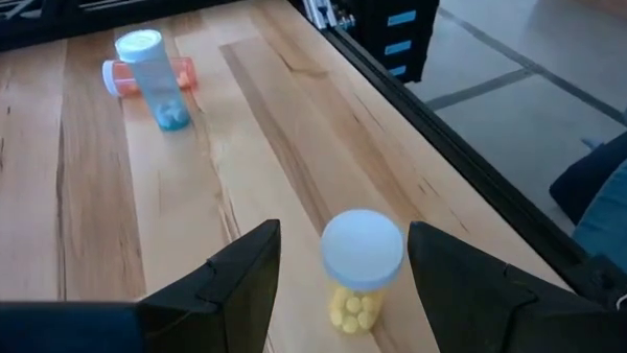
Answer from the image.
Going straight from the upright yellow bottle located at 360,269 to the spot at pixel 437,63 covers 1.86m.
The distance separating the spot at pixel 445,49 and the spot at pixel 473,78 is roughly 0.29m.
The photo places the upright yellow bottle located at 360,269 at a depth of 0.10m.
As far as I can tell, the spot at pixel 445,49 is 1.83m from the camera.
